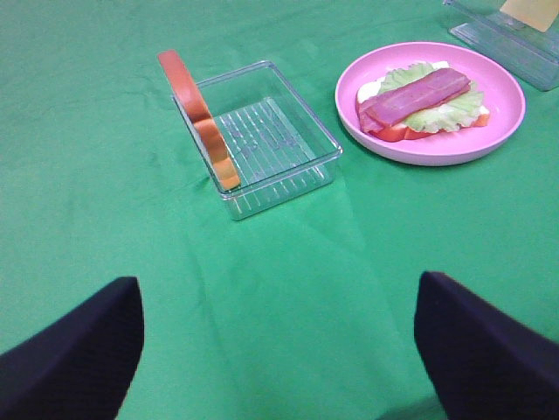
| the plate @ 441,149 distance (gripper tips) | 41 cm |
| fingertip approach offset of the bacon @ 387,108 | 39 cm |
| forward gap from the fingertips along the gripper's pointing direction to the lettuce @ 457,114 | 38 cm |
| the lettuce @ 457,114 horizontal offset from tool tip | right 21 cm |
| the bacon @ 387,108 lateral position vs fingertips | right 13 cm |
